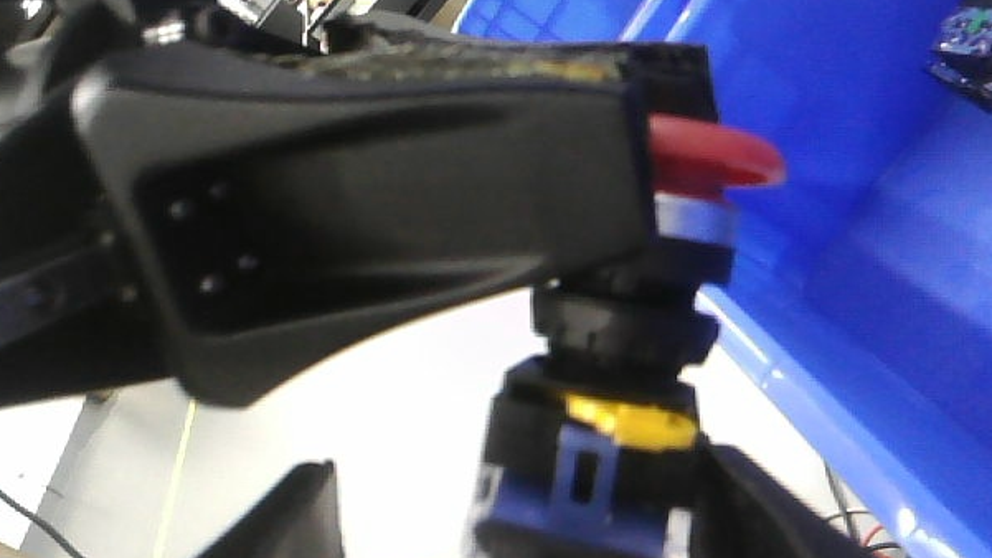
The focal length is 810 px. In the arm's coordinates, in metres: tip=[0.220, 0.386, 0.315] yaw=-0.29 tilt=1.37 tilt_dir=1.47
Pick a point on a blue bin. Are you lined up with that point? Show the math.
Blue bin: at (875, 304)
Where the gripper would land if it went straight down: (519, 512)
Gap right in the image ≈ 0.024 m
Gap up in the image ≈ 0.279 m
Image right, in the arm's axes = (cos(yaw), sin(yaw)) = (cos(-0.29), sin(-0.29)) = (0.958, -0.286)
Image up, in the arm's axes = (-sin(yaw), cos(yaw)) = (0.286, 0.958)
Move = gap right × image right + gap up × image up = 0.024 × (0.958, -0.286) + 0.279 × (0.286, 0.958) = (0.103, 0.260) m
New position = tip + move = (0.220, 0.386) + (0.103, 0.260) = (0.323, 0.646) m
Distance to move = √(0.103² + 0.260²) = 0.280 m
Lined up (within 0.02 m)? 0.280 ≥ 0.02, so no
